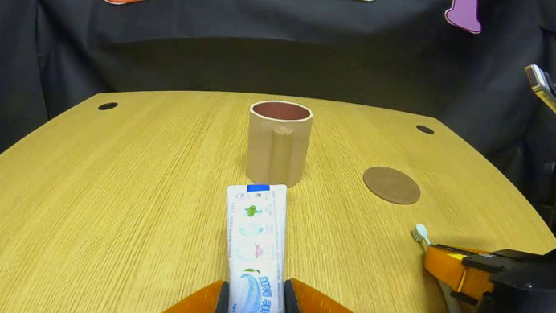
- Estimate depth: the wooden desktop at [91, 208].
- Approx. 23.9 cm
- Please report the distance between the lens and the surface at [267, 179].
- Approx. 30.8 cm
- Work out how far the white toothpaste tube is from the camera's viewpoint.
- Approx. 13.8 cm
- Can you tell how far the beige cup is from the camera?
- Approx. 26.8 cm
- How far from the camera would you say the coaster is?
- Approx. 35.4 cm
- Verify: the surface at [393, 224] has smaller depth from the camera than the surface at [331, 15]. (Y/N)
- Y
